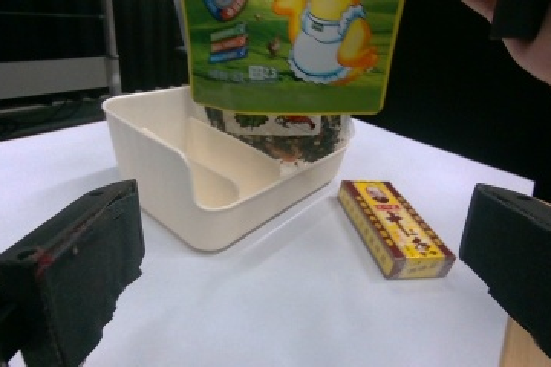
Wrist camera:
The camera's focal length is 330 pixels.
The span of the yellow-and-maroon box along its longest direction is 12.5 cm.
